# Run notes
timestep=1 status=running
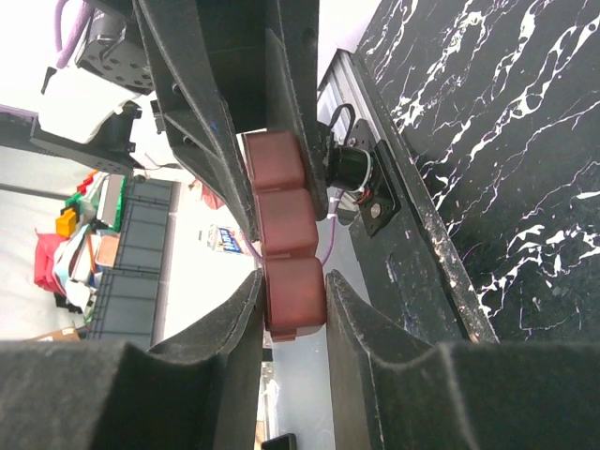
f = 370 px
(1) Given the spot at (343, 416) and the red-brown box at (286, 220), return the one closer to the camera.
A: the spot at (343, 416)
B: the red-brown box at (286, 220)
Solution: A
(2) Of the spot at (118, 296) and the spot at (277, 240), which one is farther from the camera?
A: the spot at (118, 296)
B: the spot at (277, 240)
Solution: A
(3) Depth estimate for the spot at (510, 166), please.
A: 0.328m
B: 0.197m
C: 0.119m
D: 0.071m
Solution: A
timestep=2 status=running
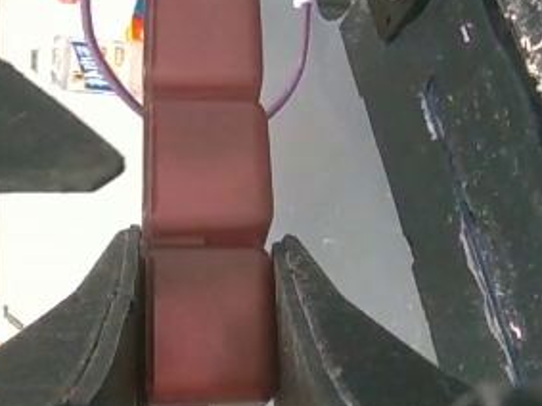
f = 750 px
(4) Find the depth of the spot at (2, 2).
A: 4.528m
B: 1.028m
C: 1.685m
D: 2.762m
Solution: D
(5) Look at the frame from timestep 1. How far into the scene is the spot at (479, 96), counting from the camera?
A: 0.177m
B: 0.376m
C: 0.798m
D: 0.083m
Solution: B
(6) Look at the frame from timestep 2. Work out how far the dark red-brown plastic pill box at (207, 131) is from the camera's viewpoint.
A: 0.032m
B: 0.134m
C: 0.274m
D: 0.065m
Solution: B
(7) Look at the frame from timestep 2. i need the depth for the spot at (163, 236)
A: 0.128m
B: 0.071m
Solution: A
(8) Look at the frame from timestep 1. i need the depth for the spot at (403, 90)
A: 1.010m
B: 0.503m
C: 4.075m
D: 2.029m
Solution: B
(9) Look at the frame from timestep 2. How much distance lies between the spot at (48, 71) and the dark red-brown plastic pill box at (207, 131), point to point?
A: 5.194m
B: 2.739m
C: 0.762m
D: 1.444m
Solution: C
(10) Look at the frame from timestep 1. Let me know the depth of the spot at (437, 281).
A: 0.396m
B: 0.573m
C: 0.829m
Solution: A
